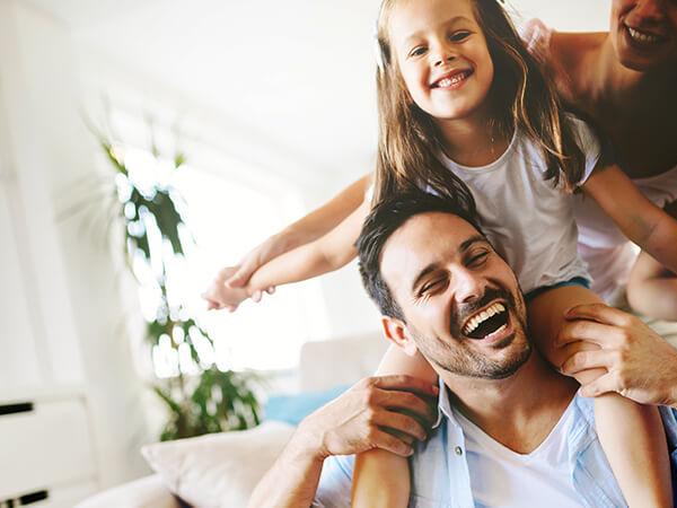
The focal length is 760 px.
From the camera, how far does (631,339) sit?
3.50 ft

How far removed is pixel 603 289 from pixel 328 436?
519 mm

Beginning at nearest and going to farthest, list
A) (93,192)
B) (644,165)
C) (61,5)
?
(644,165) < (61,5) < (93,192)

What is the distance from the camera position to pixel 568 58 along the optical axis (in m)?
1.19

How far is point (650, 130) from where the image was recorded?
3.82 feet

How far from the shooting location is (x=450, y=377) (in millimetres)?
1196

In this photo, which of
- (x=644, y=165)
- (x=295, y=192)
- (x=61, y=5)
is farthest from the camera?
(x=61, y=5)

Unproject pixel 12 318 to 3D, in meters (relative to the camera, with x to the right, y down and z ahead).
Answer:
(-1.10, 0.22, 2.63)

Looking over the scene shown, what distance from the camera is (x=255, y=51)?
1.65 metres

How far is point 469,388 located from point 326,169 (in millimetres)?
561

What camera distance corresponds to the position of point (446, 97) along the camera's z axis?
46.9 inches

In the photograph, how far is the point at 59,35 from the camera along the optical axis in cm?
203

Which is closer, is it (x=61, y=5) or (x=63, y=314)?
(x=61, y=5)

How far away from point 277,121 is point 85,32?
60 centimetres

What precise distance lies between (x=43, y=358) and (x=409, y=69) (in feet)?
6.09

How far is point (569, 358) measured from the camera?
112cm

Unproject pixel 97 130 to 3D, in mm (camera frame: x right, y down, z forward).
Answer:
(-721, -370, 2307)

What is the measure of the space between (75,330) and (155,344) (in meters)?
0.36

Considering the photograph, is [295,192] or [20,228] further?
[20,228]

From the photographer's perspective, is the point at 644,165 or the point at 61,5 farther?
the point at 61,5

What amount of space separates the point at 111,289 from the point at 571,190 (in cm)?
178

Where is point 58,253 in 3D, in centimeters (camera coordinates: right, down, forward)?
(-89, 0, 246)

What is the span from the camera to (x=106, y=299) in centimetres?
252
